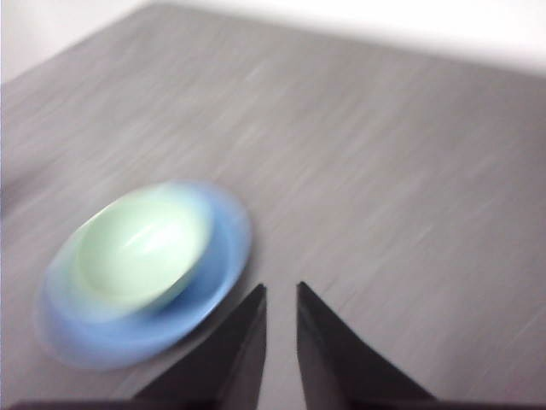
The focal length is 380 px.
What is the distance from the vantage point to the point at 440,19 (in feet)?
2.171

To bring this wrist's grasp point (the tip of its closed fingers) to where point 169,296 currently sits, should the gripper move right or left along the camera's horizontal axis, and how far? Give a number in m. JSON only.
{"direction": "left", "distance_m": 0.108}

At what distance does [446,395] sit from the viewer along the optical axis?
0.327 m

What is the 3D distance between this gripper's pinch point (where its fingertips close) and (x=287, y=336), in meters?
0.265

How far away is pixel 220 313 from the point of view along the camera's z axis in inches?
15.33

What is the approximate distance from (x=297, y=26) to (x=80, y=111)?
45.5 centimetres

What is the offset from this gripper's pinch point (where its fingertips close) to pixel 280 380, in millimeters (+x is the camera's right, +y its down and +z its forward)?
(-1, 128, 220)

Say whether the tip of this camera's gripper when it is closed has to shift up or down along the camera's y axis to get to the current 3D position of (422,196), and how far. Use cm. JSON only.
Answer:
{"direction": "up", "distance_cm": 3.8}

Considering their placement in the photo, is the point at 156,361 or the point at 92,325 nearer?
the point at 156,361

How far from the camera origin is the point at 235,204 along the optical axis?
1.602 ft

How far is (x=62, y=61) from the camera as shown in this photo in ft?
2.555

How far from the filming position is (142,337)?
371 millimetres

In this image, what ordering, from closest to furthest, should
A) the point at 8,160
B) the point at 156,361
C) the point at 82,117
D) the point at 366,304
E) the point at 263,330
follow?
the point at 263,330 → the point at 156,361 → the point at 366,304 → the point at 8,160 → the point at 82,117

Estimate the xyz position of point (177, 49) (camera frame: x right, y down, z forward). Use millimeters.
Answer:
(-207, -312, 779)

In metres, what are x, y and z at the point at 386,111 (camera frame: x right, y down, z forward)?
(0.166, -0.144, 0.599)

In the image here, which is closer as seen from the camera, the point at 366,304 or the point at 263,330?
the point at 263,330

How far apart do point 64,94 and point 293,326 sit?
1.974 ft

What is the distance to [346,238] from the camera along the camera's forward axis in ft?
1.447

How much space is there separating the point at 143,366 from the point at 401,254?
0.284 meters

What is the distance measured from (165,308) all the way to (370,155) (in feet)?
1.087

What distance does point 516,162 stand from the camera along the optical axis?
1.659 ft

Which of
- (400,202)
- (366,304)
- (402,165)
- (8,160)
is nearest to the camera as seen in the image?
(366,304)

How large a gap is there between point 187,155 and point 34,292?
0.833 feet

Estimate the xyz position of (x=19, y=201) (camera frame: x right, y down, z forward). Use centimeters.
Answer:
(-34.9, -0.4, 51.8)

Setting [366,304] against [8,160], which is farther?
[8,160]

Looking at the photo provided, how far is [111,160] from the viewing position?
563 millimetres

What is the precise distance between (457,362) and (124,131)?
21.46 inches
